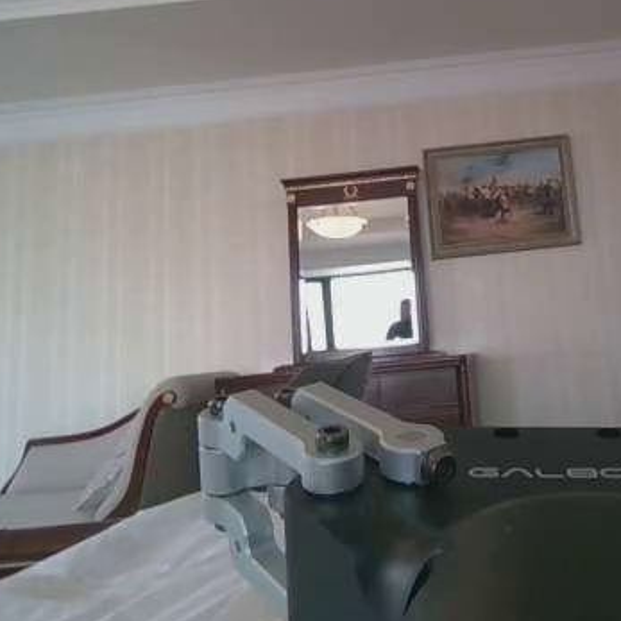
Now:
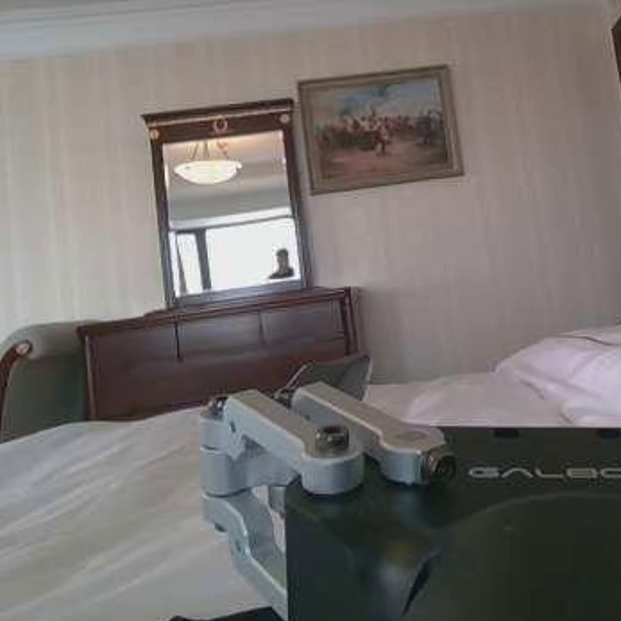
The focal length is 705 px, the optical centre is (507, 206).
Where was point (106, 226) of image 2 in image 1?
[245, 283]
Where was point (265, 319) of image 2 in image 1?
[384, 381]
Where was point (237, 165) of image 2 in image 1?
[363, 221]
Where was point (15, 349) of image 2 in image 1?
[161, 398]
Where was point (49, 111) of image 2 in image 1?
[202, 175]
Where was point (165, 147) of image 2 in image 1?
[300, 210]
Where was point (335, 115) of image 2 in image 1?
[457, 182]
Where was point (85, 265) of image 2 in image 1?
[224, 319]
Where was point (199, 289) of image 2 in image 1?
[323, 346]
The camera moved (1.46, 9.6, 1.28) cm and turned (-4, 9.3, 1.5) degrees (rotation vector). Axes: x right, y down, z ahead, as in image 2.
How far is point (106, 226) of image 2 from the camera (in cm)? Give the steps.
In image 1: (245, 283)
Lens distortion: small
With the camera's turn undone = (245, 283) rotated by (4, -9.3, -1.5) degrees = (109, 246)
Disparity in y = 246 - 226 = 20 px
Pixels from centre = 246 - 206 = 40 px
Depth = (focal length × move down - pixels from centre × move ahead) / disparity = (705 × 9.6 - 40 × 1.28) / 20 = (6768 - 51.2) / 20 = 6716.8 / 20 = 335.8 cm
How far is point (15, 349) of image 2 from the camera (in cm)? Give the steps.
In image 1: (161, 398)
Lens distortion: too large to triangulate
Depth ≈ 259.3 cm
